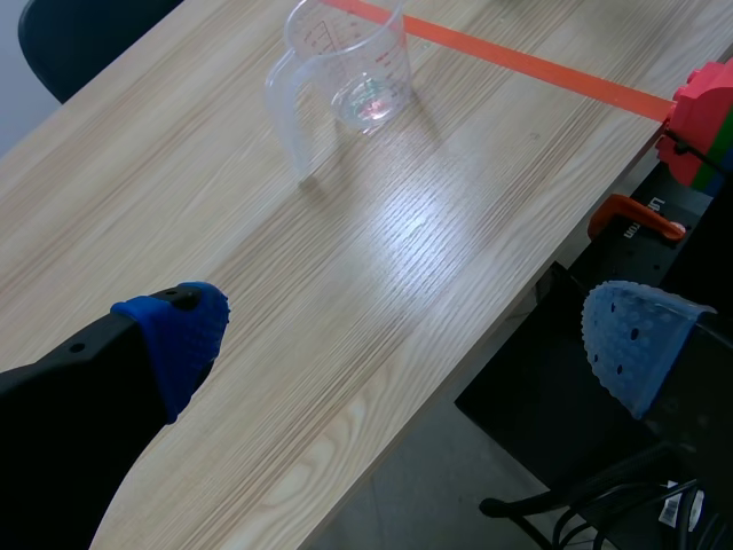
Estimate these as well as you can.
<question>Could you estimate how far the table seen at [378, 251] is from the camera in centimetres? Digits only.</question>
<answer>32.8</answer>
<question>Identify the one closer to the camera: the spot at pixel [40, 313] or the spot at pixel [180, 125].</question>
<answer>spot at pixel [40, 313]</answer>
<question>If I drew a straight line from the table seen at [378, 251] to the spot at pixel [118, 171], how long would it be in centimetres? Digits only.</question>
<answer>31.5</answer>
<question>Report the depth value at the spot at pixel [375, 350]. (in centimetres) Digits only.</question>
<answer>29.5</answer>
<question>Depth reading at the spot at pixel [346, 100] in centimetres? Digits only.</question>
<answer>35.5</answer>
